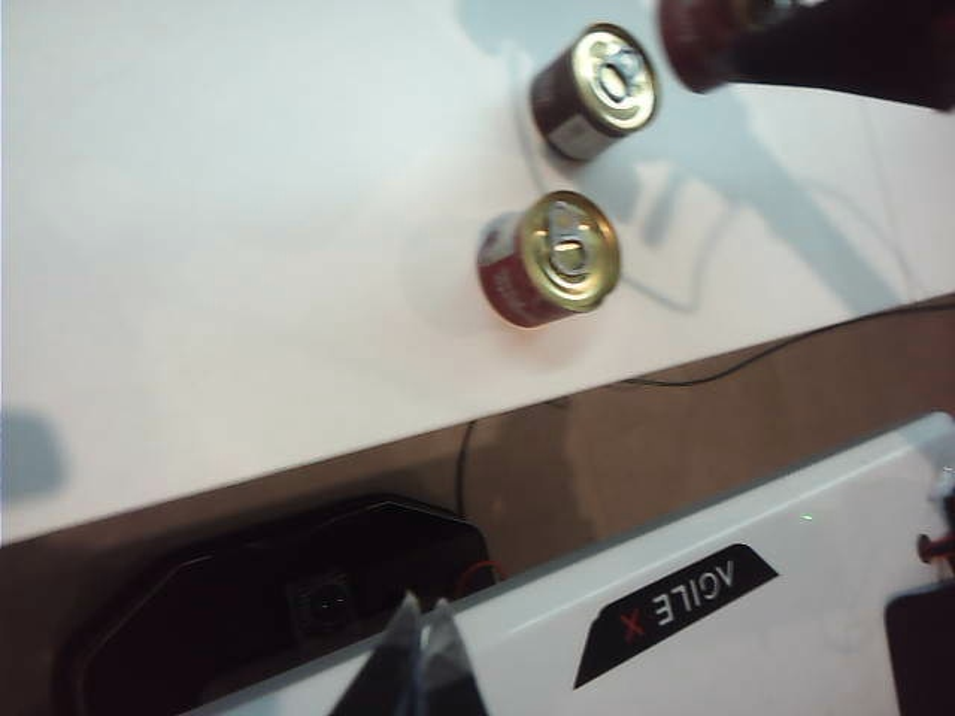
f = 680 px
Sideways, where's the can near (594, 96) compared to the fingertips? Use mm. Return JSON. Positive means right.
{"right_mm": 54}
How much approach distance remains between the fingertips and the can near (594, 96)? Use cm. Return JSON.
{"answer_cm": 26.5}
